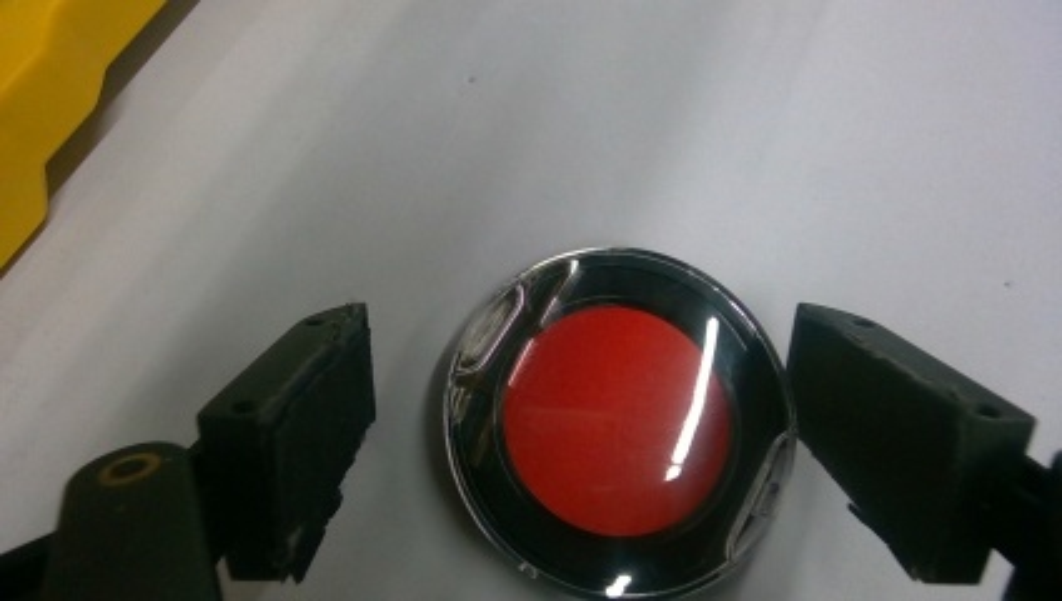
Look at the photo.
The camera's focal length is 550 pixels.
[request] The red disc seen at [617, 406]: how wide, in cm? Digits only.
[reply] 4.1
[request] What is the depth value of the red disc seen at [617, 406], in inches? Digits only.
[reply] 3.9
